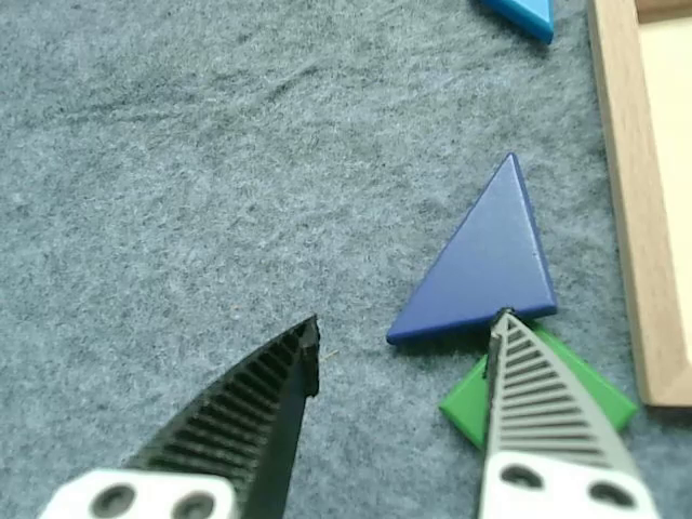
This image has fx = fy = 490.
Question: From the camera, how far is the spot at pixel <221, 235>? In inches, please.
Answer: Maybe 6.6 inches.

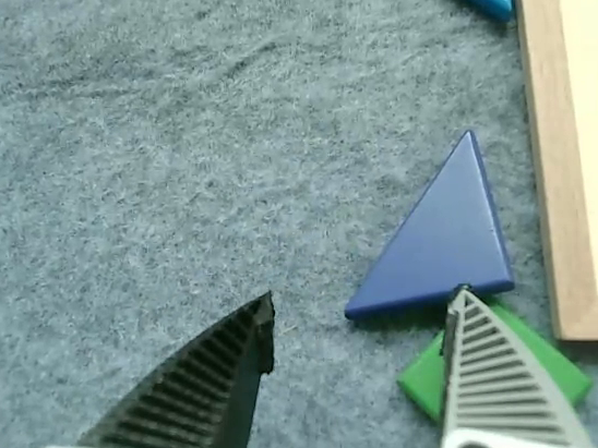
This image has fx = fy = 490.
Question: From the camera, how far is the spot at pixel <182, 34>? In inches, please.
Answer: Maybe 7.2 inches.

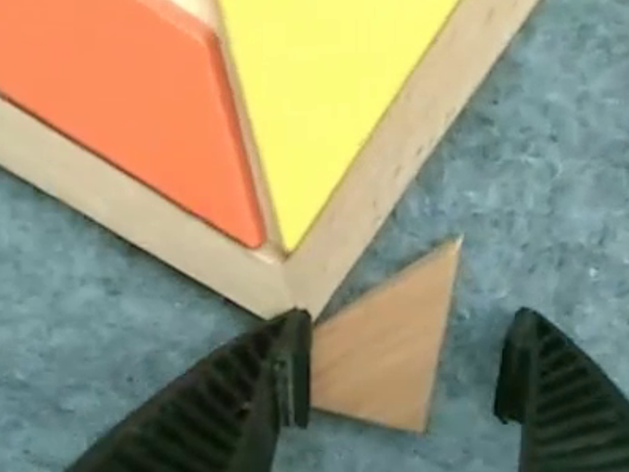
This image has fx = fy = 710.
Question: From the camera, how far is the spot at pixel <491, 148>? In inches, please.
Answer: Maybe 4.5 inches.

